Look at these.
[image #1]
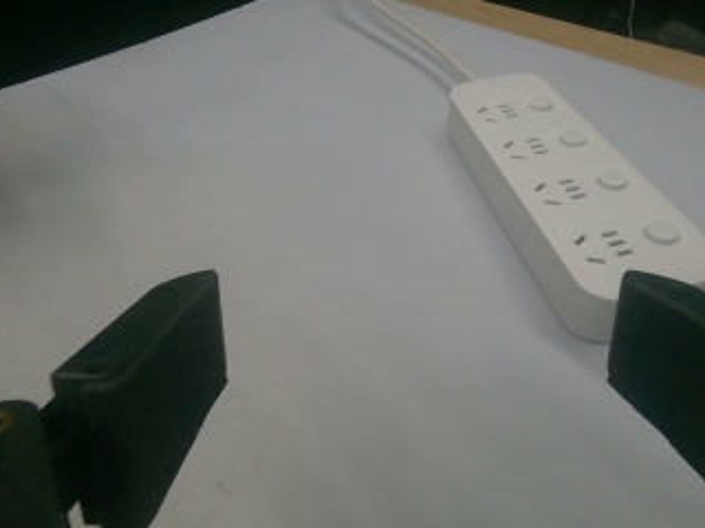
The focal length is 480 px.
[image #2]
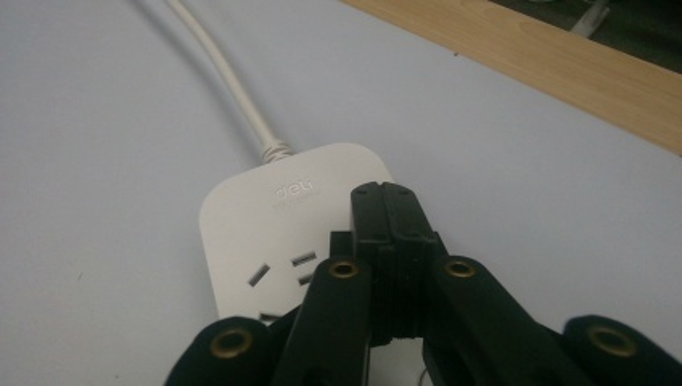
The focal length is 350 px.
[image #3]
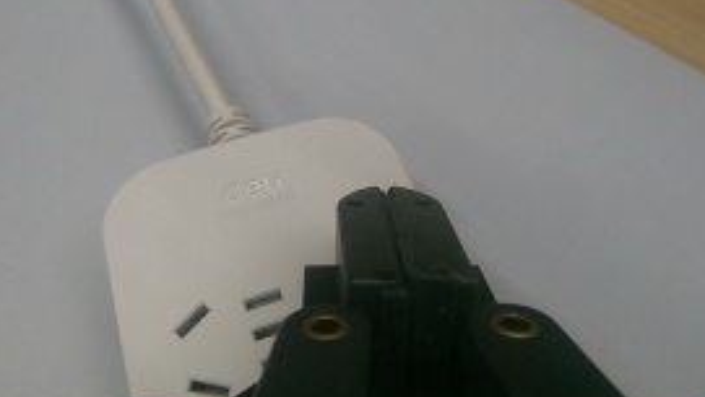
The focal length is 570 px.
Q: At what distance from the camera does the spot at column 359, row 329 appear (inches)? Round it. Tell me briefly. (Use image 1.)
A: Maybe 9 inches.
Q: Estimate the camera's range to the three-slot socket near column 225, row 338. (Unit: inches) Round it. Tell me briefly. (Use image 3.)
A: Estimated at 4 inches.
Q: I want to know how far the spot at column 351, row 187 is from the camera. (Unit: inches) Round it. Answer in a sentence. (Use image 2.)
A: It's roughly 5 inches from the lens.
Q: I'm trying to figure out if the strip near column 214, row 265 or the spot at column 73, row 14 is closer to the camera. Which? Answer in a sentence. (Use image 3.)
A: The strip near column 214, row 265 is closest.
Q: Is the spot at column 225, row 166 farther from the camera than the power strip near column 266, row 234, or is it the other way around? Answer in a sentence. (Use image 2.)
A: I'd go with the spot at column 225, row 166.
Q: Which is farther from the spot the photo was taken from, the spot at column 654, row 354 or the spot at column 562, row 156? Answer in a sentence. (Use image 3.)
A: It would be the spot at column 562, row 156.
